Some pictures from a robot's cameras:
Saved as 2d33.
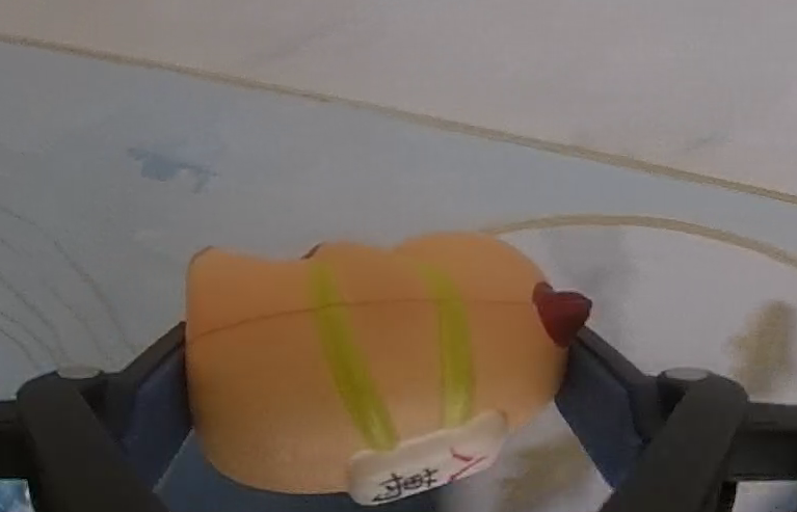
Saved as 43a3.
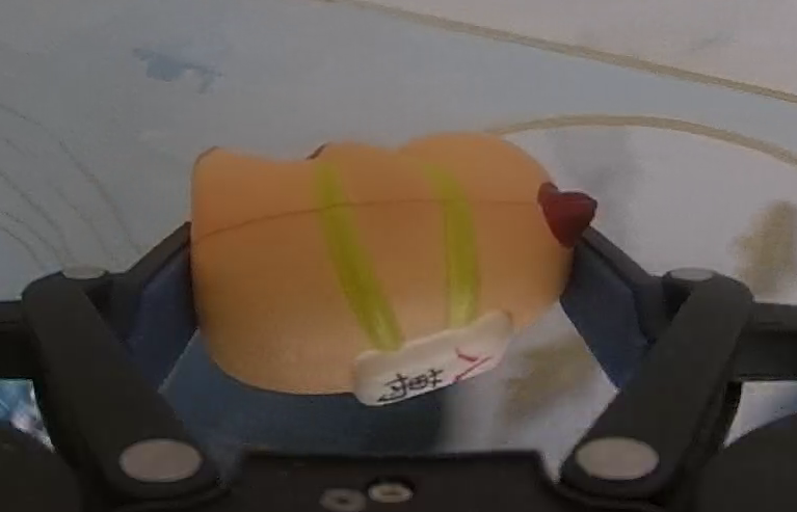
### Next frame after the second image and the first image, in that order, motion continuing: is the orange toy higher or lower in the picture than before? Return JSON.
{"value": "lower"}

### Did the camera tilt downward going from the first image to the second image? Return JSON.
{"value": "yes"}

